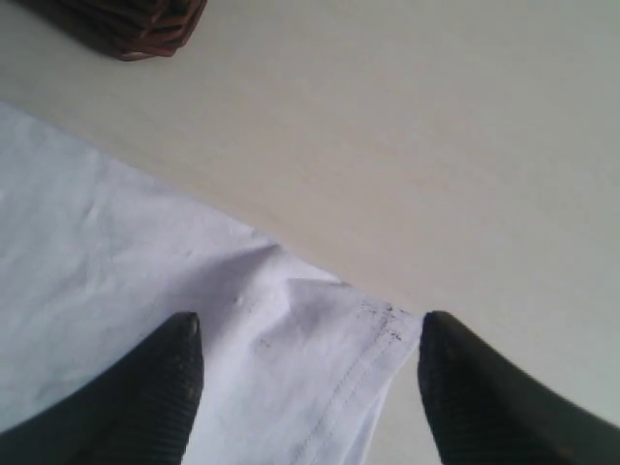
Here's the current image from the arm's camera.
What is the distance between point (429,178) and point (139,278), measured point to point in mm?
176 mm.
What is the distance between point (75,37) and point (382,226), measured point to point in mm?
184 mm.
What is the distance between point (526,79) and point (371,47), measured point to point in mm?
129 mm.
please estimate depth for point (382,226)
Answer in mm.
270 mm.
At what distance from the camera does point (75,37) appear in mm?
234 mm.
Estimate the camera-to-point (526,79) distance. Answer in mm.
352 mm.
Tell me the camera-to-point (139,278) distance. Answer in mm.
214 mm.
